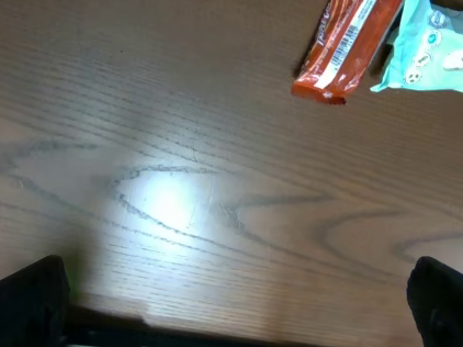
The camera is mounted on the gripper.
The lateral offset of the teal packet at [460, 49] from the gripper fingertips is 16 centimeters to the right.
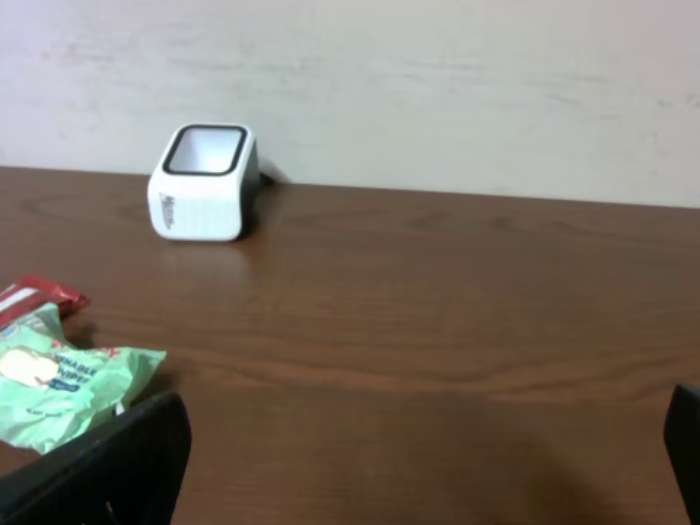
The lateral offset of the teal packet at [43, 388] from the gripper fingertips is 21 centimeters to the left.
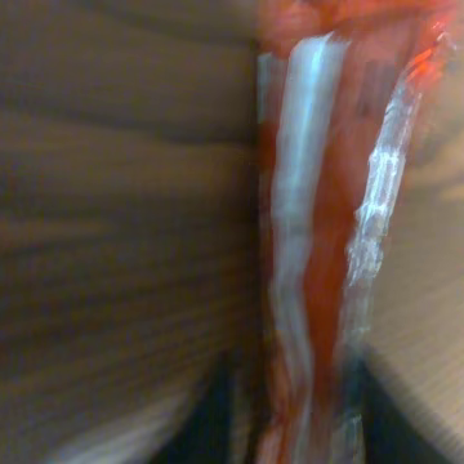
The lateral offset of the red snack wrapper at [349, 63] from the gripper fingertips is 2 centimeters to the right.
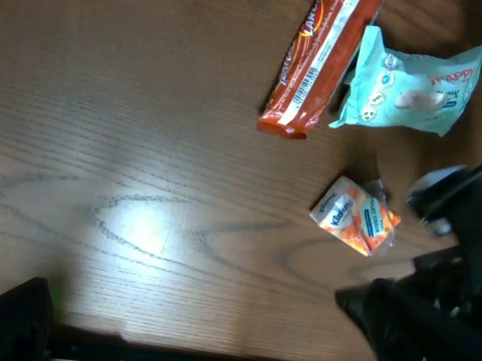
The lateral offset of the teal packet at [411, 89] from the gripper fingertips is 16 centimeters to the right.
